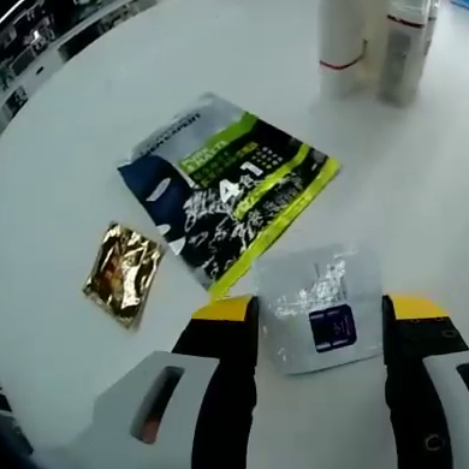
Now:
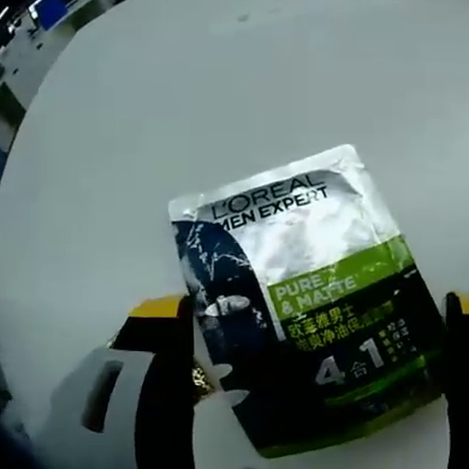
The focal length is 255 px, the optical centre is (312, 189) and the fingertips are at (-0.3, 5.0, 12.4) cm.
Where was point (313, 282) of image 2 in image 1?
[203, 151]
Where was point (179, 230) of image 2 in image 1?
[122, 170]
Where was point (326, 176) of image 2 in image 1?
[197, 110]
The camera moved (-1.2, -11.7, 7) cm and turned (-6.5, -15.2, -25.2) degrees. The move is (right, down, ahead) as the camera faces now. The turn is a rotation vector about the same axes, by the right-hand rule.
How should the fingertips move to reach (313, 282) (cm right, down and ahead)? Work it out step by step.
In image 1: (203, 151)
Lens distortion: small
Without the rotation = (203, 151) rotated by (6.5, 15.2, 25.2) degrees = (304, 97)
Disparity in y = 97 - 282 = -185 px
Pixels from centre = 97 - 189 = -92 px
Depth = (focal length * move down - pixels from centre * move ahead) / disparity = (255 * (-11.7) - (-92) * 7) / (-185) = (-2983.5 - (-644)) / (-185) = -2339.5 / (-185) = 12.6 cm
Right of the camera ≈ 0.1 cm
Down from the camera ≈ 4.8 cm
Offset = (right, down, depth) - fingertips = (0.1, 4.8, 12.6) - (-0.3, 5.0, 12.4) = (0.4, -0.2, 0.2) cm
Between the fingers? yes
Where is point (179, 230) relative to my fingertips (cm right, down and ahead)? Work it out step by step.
In image 1: (122, 170)
Lens distortion: too large to triangulate
Depth by eye ≈ 13.0 cm
Right of the camera ≈ -7.6 cm
Down from the camera ≈ 2.3 cm
Offset = (right, down, depth) - fingertips = (-7.6, 2.3, 13.0) - (-0.3, 5.0, 12.4) = (-7.3, -2.7, 0.6) cm
Between the fingers? no
